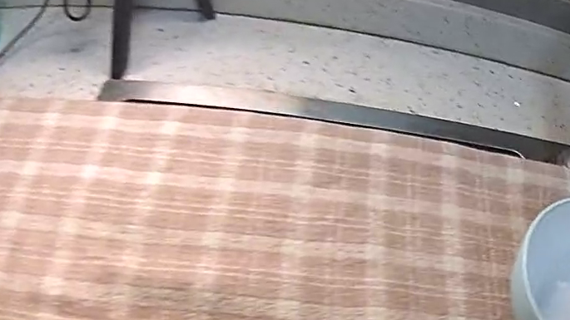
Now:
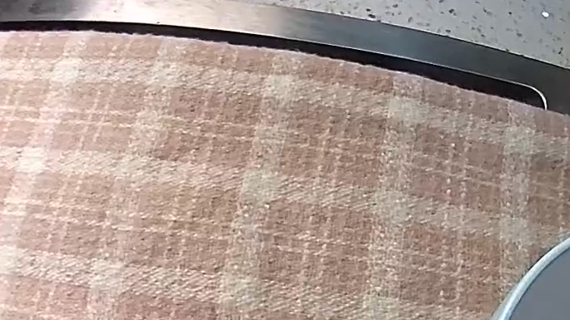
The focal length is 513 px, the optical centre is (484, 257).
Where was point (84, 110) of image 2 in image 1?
[257, 158]
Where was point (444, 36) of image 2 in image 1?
[456, 122]
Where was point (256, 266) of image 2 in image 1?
[383, 241]
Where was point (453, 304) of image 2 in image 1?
[490, 260]
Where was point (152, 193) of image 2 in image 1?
[315, 204]
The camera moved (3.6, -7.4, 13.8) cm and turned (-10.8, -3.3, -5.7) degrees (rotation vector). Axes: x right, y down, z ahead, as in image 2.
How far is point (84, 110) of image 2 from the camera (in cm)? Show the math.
In image 1: (257, 158)
Lens distortion: too large to triangulate
Depth by eye ≈ 14.5 cm
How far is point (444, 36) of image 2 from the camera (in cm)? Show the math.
In image 1: (456, 122)
Lens distortion: too large to triangulate
Depth by eye ≈ 24.6 cm
